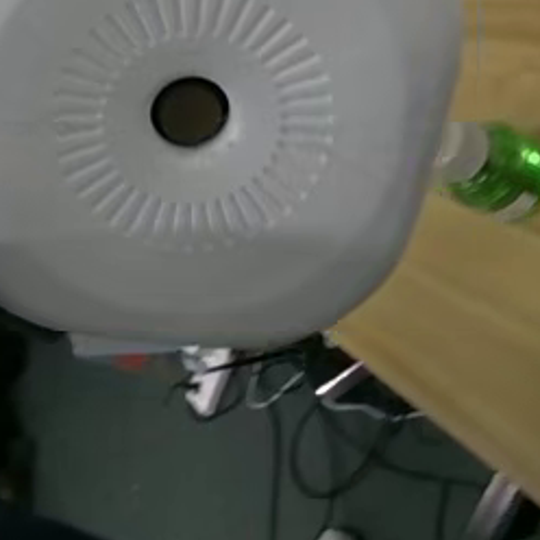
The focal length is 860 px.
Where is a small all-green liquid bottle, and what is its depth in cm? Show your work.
Position in the image: (495, 168)
Opposite edges: (478, 207), (510, 127)
Apparent span = √((510 - 478)² + (207 - 127)²) = 86 px
Actual span ≈ 4.1 cm
Distance = focal length × actual span / apparent span = 860 × 4.1 / 86 = 41.0 cm
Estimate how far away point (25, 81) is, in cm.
8.2
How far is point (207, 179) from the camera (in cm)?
8.8
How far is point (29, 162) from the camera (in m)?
0.085
